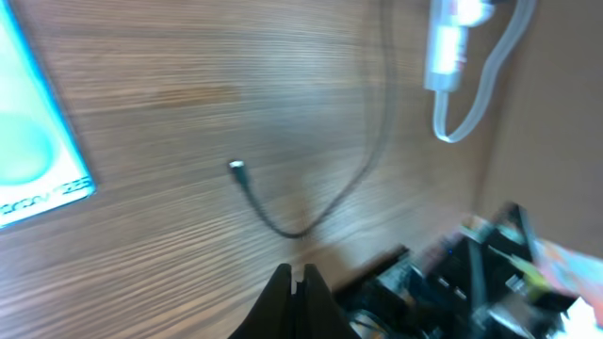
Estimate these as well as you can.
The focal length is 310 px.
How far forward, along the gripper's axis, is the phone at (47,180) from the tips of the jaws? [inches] 5.0 in
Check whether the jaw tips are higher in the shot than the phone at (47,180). no
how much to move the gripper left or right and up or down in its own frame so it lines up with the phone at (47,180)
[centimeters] 18.8 cm to the left / 3.3 cm down
